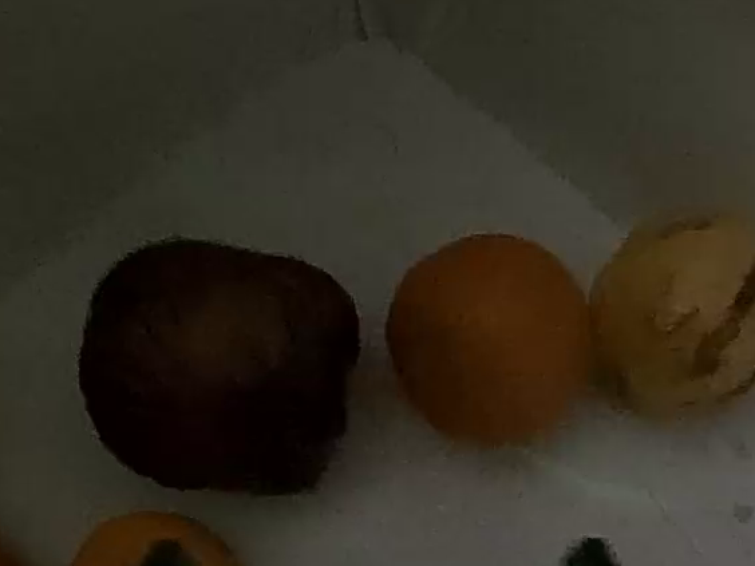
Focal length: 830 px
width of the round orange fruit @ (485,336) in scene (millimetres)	40
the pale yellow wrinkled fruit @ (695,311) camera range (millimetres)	153
